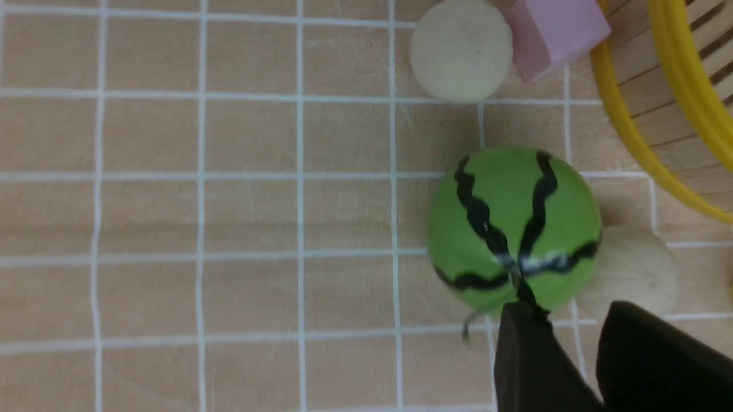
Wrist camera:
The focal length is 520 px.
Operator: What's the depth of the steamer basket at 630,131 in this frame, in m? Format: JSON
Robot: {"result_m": 0.274}
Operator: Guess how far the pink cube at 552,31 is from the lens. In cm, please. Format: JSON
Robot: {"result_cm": 24.5}
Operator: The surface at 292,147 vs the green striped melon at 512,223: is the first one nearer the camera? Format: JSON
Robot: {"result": false}
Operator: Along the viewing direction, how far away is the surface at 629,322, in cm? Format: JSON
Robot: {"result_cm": 10.4}
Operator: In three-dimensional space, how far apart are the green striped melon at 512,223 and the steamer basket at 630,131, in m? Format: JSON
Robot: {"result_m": 0.120}
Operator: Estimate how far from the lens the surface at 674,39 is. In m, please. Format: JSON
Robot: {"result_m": 0.224}
